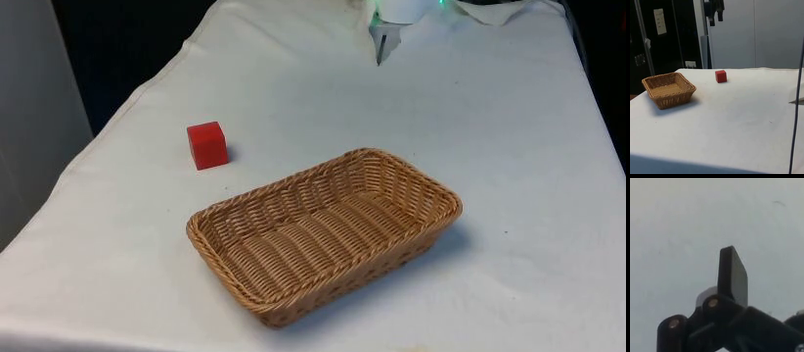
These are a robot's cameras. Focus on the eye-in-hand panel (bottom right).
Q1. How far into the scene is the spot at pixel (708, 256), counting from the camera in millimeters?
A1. 597 mm.

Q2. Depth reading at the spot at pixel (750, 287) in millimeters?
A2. 624 mm.

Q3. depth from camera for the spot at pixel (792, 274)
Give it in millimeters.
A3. 617 mm.

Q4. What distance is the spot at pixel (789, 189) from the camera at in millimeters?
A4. 552 mm.

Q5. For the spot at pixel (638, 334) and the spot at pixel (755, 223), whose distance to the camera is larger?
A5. The spot at pixel (638, 334).

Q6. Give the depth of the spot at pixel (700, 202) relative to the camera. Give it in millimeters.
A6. 557 mm.

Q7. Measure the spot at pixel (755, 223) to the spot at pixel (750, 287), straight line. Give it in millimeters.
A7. 91 mm.

